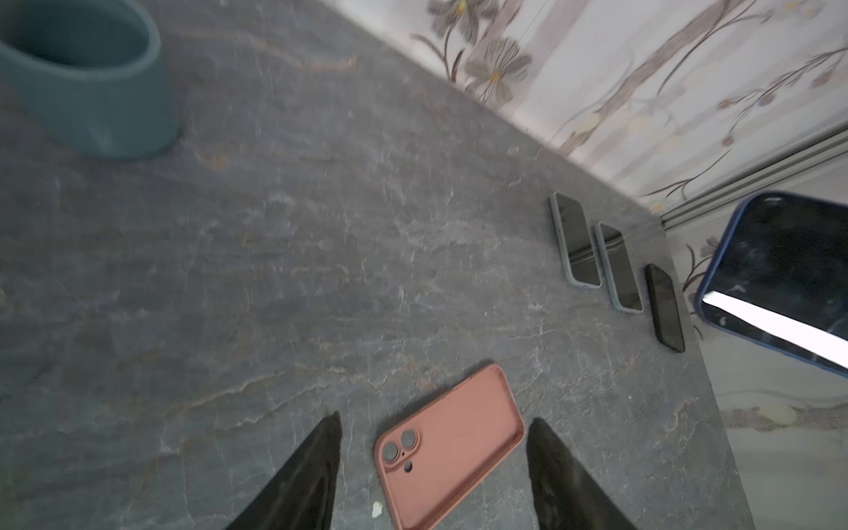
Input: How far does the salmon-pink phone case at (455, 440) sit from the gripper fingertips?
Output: ~20.4 centimeters.
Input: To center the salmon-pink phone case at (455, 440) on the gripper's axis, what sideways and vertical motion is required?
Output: Right: 2.1 centimeters; down: 17.0 centimeters.
